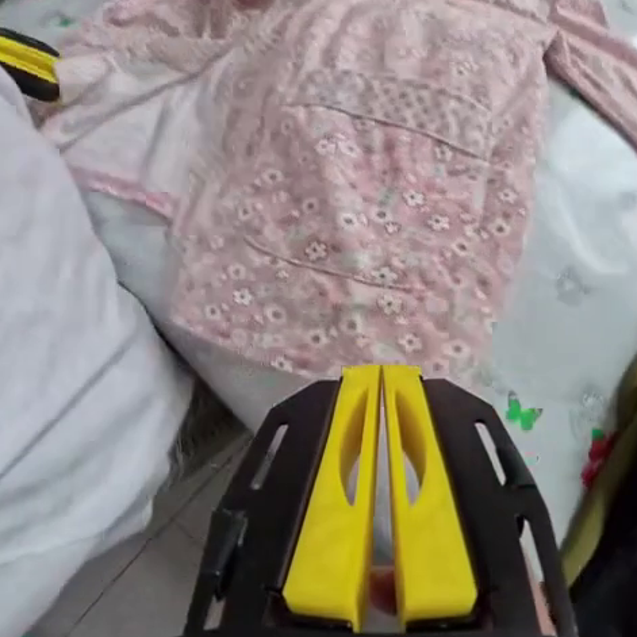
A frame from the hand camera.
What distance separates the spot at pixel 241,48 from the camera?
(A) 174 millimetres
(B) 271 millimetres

B

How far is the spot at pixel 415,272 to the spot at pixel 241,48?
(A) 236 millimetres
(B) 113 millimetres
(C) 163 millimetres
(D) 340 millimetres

A

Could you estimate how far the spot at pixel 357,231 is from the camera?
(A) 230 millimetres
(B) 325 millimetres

A

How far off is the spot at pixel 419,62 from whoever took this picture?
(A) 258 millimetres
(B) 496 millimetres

A

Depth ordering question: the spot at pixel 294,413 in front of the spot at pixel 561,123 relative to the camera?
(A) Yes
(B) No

A

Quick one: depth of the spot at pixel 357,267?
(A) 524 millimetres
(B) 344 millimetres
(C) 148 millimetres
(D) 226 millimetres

D

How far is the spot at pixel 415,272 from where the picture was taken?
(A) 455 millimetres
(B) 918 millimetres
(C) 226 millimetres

C

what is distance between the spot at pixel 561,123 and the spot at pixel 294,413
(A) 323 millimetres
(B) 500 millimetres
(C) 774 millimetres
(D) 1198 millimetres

A

